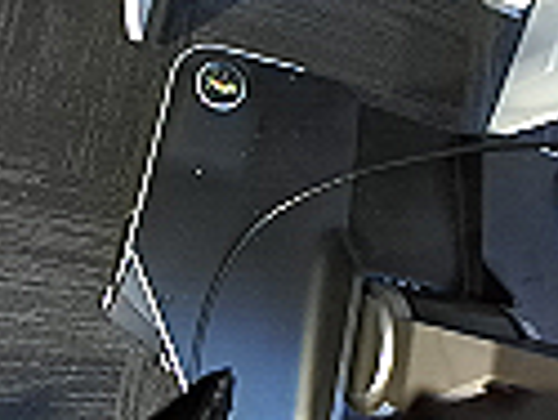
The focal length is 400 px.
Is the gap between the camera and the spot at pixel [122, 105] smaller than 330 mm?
nope

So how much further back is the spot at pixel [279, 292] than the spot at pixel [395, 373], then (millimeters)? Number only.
80

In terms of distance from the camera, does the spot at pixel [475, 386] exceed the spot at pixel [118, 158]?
nope

